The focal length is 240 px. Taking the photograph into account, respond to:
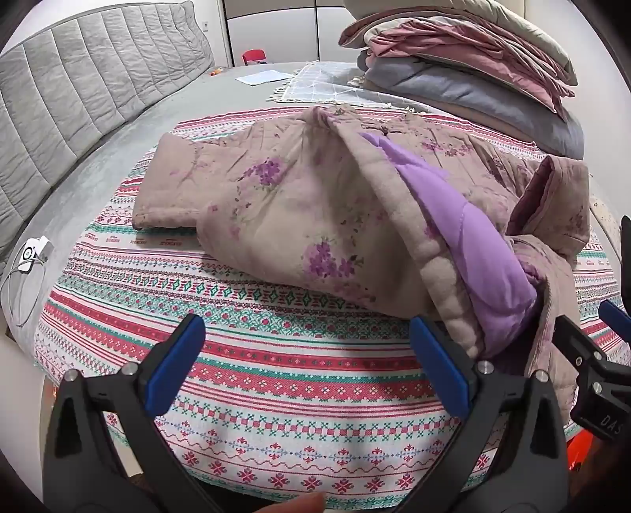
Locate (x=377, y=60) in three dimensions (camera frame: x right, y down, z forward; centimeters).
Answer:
(19.3, -54.0, 50.2)

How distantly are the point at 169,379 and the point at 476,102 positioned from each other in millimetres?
829

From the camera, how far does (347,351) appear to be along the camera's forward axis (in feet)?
0.630

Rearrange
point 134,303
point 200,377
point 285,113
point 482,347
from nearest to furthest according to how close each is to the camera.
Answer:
point 482,347 < point 200,377 < point 134,303 < point 285,113

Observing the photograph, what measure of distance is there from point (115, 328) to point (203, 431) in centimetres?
15.6

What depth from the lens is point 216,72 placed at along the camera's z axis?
1.112 meters

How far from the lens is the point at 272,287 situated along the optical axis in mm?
234

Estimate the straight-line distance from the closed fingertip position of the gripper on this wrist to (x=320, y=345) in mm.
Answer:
79

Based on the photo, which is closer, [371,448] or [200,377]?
[371,448]

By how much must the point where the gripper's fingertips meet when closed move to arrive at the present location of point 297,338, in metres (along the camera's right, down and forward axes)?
(-0.008, 0.037, 0.071)

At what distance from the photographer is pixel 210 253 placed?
9.27 inches

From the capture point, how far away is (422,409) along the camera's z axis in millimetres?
152

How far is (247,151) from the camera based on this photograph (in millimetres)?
318

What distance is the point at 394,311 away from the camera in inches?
6.81

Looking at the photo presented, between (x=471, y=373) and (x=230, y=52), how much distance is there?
2.290m

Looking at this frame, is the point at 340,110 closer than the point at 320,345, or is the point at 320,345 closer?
the point at 320,345

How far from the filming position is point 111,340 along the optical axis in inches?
7.60

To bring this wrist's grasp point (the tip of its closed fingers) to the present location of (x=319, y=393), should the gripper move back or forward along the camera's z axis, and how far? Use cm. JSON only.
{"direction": "forward", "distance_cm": 4.0}

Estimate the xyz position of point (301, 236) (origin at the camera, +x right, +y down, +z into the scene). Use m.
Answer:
(-0.005, -0.015, 0.196)

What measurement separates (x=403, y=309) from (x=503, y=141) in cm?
67.9

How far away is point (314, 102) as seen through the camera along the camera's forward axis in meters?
0.594

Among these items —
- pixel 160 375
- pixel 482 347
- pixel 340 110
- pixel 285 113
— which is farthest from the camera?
pixel 285 113

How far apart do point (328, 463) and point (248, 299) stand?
0.539ft

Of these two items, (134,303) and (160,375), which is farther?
(134,303)

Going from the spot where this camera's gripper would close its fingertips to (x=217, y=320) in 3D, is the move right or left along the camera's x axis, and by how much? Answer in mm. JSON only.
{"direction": "left", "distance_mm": 85}

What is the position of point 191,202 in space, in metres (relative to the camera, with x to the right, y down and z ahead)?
(-0.140, -0.062, 0.263)

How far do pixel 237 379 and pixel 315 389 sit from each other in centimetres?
6.5
